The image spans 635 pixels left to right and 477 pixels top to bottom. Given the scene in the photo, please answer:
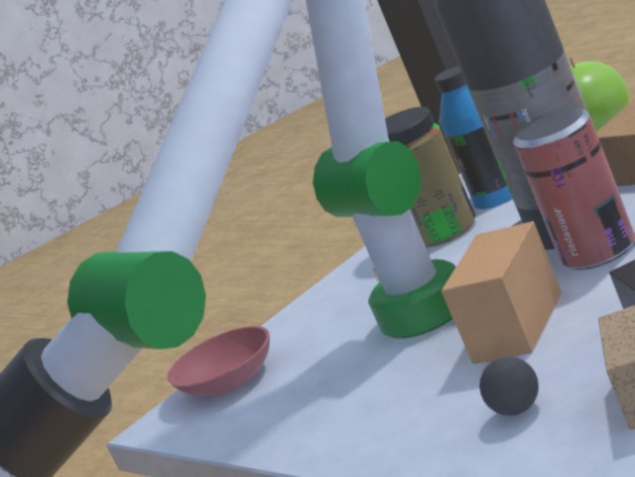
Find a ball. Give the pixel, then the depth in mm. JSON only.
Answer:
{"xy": [509, 386], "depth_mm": 1234}

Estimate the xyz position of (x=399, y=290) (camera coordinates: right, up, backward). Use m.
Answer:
(0.069, -0.044, -1.459)

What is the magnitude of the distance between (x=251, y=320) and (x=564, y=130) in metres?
2.35

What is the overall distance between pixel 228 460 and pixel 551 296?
0.29 m

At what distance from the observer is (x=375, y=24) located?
515.1 cm

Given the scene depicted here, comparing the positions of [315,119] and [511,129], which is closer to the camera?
[511,129]

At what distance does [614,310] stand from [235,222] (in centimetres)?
305.6

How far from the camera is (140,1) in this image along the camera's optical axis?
4.89 meters

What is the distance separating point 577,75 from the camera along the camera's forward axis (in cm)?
167.8

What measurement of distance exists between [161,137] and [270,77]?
1.213ft

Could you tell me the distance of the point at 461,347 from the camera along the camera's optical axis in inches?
55.18

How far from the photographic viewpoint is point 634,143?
1.54m

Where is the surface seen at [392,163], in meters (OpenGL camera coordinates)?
(0.061, 0.061, -1.421)

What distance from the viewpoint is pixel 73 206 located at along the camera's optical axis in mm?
4927

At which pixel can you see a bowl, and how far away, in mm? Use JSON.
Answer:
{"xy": [221, 362], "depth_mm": 1563}

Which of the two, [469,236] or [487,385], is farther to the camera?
[469,236]

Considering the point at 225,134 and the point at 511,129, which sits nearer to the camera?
the point at 225,134

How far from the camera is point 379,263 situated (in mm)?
1455

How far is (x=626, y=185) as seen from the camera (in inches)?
61.87
